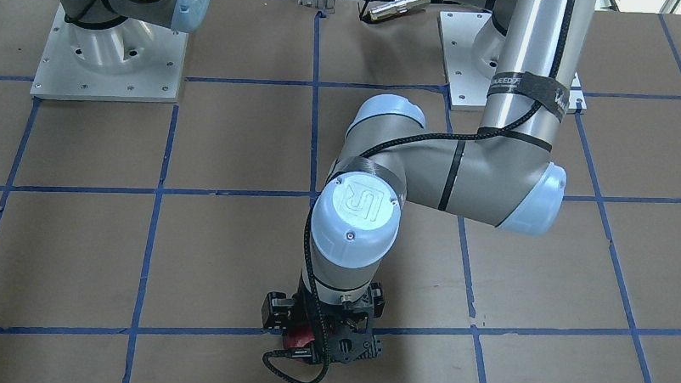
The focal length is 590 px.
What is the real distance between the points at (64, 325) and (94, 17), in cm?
50.7
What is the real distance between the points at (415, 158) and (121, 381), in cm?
51.7
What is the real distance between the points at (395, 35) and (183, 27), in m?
0.420
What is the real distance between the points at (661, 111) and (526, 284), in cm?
46.9
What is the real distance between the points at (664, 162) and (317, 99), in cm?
62.2
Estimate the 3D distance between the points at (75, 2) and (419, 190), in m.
0.711
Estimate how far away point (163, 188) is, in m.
0.964
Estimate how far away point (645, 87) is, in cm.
112.9
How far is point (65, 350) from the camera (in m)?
0.822
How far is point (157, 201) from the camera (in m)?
0.949
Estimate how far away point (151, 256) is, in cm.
90.1
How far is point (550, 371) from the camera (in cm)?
83.8
